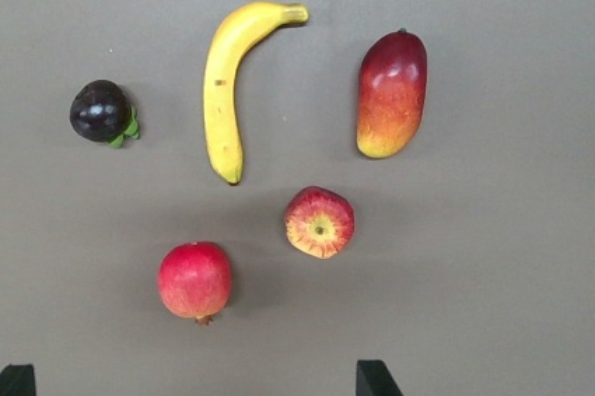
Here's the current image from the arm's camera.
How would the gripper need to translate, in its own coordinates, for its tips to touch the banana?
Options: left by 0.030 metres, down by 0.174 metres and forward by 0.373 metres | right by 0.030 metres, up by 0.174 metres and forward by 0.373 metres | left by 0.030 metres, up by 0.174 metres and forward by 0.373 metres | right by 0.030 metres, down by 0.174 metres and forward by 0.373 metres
right by 0.030 metres, up by 0.174 metres and forward by 0.373 metres
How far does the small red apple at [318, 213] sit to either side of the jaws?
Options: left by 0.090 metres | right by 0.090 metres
right by 0.090 metres
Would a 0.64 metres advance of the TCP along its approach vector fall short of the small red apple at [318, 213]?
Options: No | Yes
No
